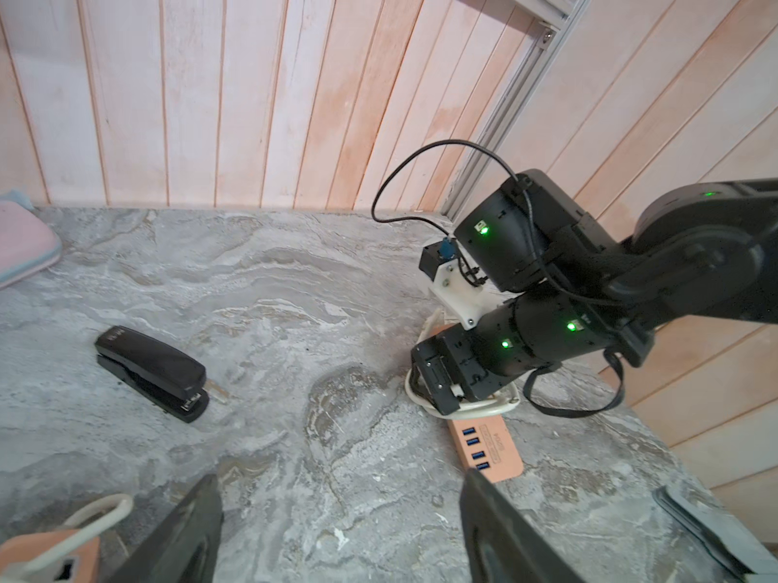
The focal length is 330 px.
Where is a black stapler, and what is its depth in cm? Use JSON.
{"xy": [153, 367], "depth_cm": 26.6}
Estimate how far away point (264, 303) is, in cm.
39.9
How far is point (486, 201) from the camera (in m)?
0.218
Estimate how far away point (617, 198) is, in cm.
54.3
